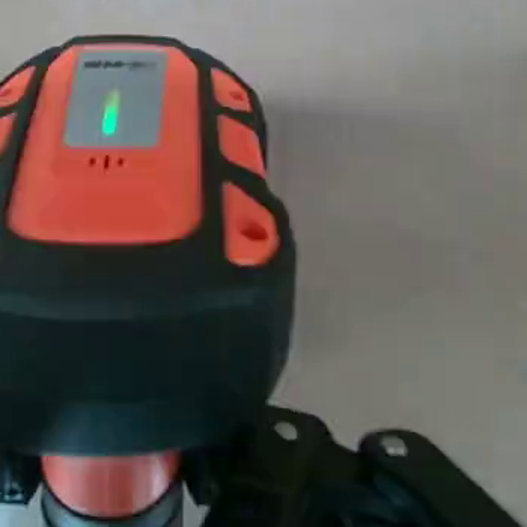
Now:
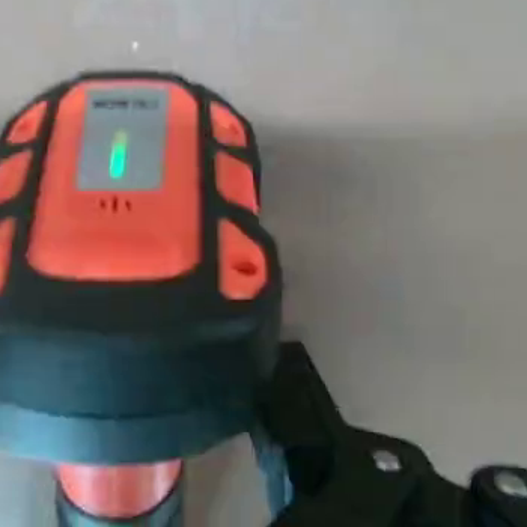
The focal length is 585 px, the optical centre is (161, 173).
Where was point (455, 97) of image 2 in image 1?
[386, 42]
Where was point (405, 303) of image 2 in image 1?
[342, 224]
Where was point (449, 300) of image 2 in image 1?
[380, 222]
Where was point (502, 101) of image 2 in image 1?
[427, 46]
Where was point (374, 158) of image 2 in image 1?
[314, 96]
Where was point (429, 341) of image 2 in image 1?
[363, 258]
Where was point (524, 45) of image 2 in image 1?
out of view
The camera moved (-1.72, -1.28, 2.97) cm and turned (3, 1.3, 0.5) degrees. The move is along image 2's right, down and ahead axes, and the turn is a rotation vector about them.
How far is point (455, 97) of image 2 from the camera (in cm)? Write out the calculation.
Same point in image 1: (386, 42)
Lens distortion: small
Without the rotation = (386, 42) rotated by (-3, -1.3, -0.5) degrees = (368, 73)
Parallax in x = 368 - 455 = -87 px
Pixels from centre = 368 - 161 = 207 px
Depth = (focal length · move right - pixels from centre · move ahead) / parallax = (585 · (-1.72) - 207 · 2.97) / (-87) = (-1006.2 - 614.79) / (-87) = -1620.99 / (-87) = 18.6 cm
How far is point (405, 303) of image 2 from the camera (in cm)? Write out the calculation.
Same point in image 1: (342, 224)
Lens distortion: small
Without the rotation = (342, 224) rotated by (-3, -1.3, -0.5) degrees = (329, 253)
Parallax in x = 329 - 405 = -76 px
Pixels from centre = 329 - 161 = 168 px
Depth = (focal length · move right - pixels from centre · move ahead) / parallax = (585 · (-1.72) - 168 · 2.97) / (-76) = (-1006.2 - 498.96) / (-76) = -1505.16 / (-76) = 19.8 cm
